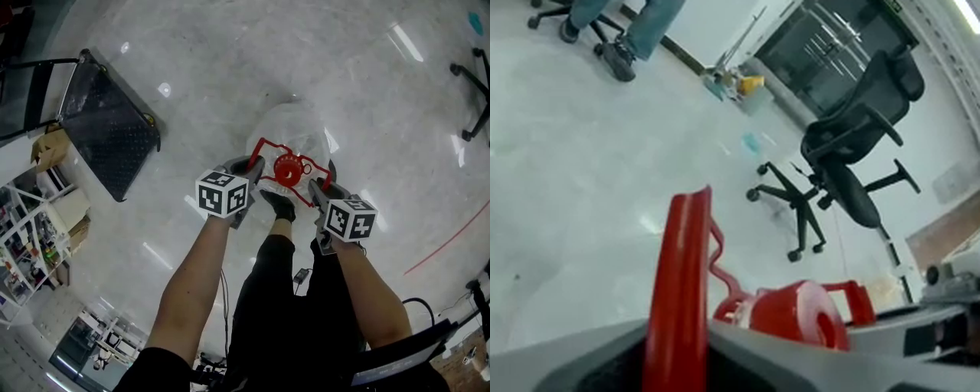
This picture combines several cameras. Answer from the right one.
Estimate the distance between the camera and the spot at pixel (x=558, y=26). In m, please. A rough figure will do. The spot at pixel (x=558, y=26) appears at a camera distance of 1.0 m.
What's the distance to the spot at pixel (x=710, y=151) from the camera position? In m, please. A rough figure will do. Looking through the camera, the spot at pixel (x=710, y=151) is about 1.3 m away.
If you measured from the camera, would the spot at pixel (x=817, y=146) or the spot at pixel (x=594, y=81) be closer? Out of the spot at pixel (x=817, y=146) and the spot at pixel (x=594, y=81), closest to the camera is the spot at pixel (x=594, y=81).
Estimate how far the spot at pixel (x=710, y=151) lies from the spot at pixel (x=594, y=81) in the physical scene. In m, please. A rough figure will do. From the spot at pixel (x=594, y=81) to the spot at pixel (x=710, y=151) it is 0.7 m.
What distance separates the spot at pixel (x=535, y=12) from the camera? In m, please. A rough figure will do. The distance between the lens and the spot at pixel (x=535, y=12) is 0.9 m.
